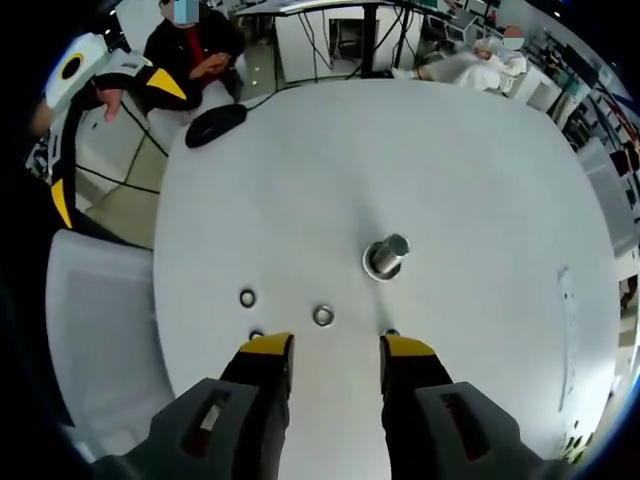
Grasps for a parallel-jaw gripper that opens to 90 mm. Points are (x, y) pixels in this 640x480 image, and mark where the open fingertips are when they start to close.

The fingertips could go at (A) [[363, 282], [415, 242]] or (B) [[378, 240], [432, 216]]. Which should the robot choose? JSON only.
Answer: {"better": "A", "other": "finger_hits_object"}

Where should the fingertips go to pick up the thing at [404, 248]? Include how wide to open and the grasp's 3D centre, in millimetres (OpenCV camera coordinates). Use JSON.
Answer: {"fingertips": [[367, 236], [406, 277]], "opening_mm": 45, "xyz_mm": [47, 10, 162]}

